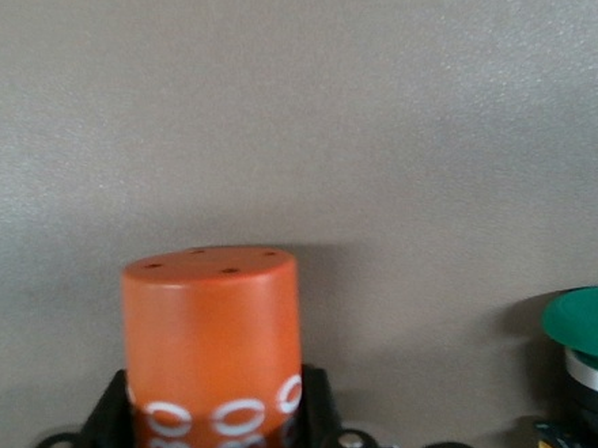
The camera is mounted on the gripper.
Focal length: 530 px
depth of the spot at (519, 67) 0.148 meters
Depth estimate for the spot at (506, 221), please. 0.154 meters
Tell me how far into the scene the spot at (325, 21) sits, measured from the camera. 0.147 meters
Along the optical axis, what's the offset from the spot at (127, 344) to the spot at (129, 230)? 0.024 meters
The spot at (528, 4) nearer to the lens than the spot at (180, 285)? no
